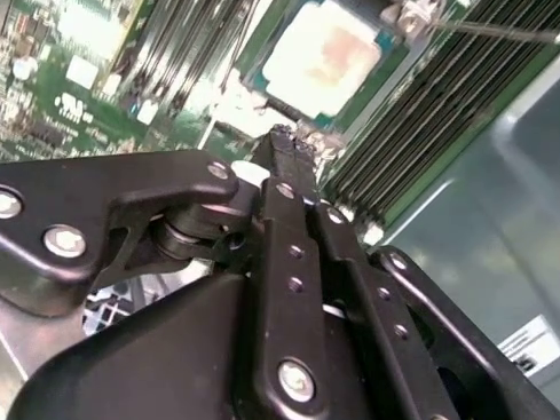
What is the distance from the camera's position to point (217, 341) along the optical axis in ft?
0.233

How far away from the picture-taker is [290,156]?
153 mm

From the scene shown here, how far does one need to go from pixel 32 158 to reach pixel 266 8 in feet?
0.494

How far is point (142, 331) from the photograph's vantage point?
0.065 meters

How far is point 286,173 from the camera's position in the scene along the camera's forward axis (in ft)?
0.465

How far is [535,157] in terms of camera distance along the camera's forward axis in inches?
8.05

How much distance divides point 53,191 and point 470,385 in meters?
0.093

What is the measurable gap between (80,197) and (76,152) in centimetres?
18.1

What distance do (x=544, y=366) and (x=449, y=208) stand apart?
0.095 metres

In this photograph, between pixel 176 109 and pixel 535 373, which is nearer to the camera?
pixel 535 373

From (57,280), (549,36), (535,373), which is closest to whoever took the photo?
(57,280)

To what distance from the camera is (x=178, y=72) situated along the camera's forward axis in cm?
21.3

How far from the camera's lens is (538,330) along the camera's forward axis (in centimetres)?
16.3

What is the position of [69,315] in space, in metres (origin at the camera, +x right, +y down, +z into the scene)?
(-0.034, 0.017, 0.071)

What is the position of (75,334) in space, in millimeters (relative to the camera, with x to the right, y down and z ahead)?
(-32, 19, 69)

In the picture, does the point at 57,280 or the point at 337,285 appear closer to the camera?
the point at 57,280

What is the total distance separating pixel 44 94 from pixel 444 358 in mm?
215

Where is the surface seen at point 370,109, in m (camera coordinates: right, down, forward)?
(0.044, -0.050, 0.226)

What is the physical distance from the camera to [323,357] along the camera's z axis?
7.0 cm

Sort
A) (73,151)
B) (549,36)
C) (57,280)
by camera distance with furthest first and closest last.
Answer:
1. (73,151)
2. (549,36)
3. (57,280)

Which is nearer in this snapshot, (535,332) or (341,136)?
(535,332)

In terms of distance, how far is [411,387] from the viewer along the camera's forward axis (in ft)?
0.241

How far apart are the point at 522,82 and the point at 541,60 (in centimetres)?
1.2
